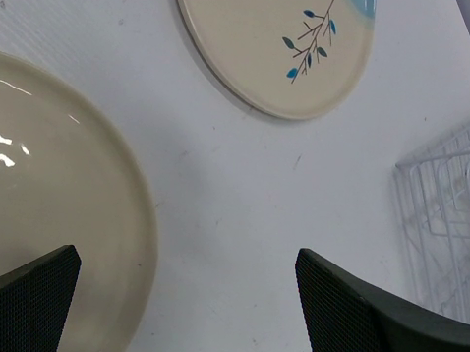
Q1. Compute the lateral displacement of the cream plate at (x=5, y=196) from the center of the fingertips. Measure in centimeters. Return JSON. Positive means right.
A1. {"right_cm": -9.6}

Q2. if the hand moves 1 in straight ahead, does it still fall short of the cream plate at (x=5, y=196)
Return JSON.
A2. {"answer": true}

